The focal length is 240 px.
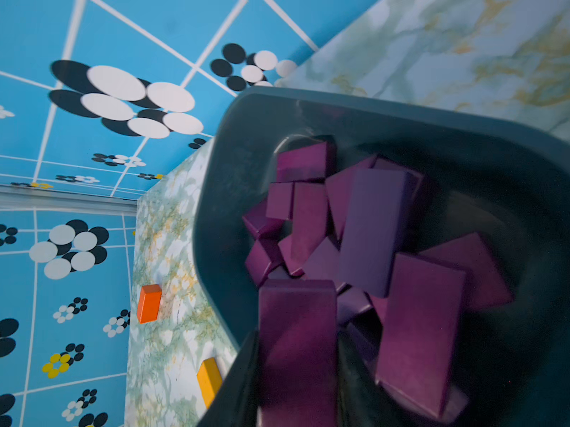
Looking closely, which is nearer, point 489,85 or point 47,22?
point 489,85

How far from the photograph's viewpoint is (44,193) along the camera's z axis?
1.848 ft

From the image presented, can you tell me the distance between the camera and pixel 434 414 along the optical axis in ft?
0.328

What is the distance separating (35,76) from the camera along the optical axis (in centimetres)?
26.4

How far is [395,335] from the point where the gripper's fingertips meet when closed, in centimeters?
5.3

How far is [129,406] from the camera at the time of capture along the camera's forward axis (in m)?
0.517

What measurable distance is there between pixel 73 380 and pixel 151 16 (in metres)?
0.732

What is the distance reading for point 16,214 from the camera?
1.785 ft

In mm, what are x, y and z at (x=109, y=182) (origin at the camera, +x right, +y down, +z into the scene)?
(-400, -68, 552)

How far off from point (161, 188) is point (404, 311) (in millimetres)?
508

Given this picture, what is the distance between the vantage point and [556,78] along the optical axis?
11.3 cm

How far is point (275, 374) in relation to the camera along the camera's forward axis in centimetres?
8.6

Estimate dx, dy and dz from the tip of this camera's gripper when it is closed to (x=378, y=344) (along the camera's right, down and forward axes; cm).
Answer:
(4.9, 1.9, 3.6)

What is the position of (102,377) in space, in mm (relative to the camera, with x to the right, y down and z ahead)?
(-445, 374, 602)

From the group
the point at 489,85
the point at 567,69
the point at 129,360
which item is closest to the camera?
the point at 567,69

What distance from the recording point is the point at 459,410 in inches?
4.08

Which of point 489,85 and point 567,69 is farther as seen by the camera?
point 489,85

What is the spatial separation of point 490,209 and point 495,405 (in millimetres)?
88

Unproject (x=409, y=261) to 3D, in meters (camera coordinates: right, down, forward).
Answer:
(0.058, 0.021, 0.111)

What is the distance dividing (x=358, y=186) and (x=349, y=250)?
34mm

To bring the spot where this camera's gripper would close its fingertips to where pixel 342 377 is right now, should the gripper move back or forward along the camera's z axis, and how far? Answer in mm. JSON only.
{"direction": "back", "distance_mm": 23}

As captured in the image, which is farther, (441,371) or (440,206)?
(440,206)

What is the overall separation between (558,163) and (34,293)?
32.15 inches

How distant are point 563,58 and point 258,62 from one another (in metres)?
0.237

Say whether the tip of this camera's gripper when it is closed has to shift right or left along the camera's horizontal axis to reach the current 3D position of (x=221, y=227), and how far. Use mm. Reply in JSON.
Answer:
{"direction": "left", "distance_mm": 66}

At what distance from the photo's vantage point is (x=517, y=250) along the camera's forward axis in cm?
11.4

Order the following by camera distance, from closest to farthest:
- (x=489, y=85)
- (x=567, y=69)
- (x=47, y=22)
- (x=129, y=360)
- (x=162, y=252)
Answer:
1. (x=567, y=69)
2. (x=489, y=85)
3. (x=47, y=22)
4. (x=162, y=252)
5. (x=129, y=360)
